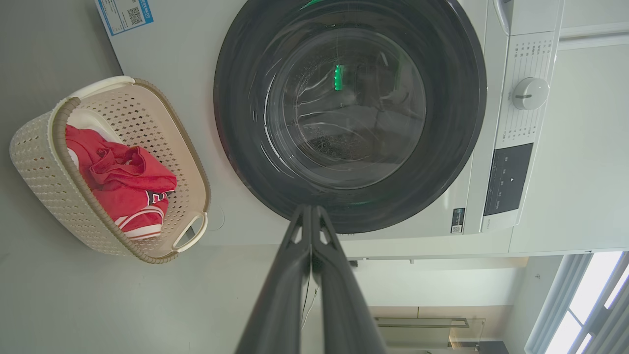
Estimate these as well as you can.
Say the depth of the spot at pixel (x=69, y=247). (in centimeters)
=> Roughly 37.1 cm.
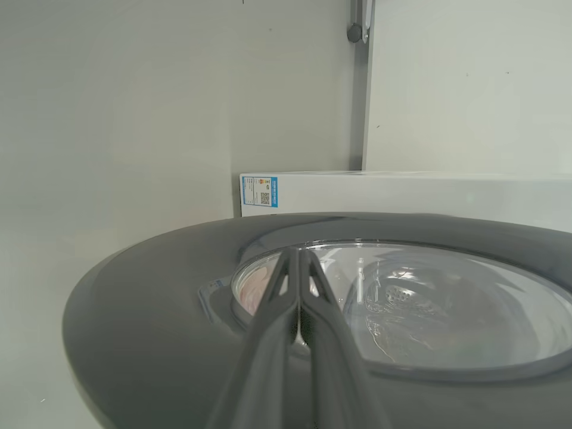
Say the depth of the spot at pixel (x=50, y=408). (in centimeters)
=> Roughly 39.4 cm.
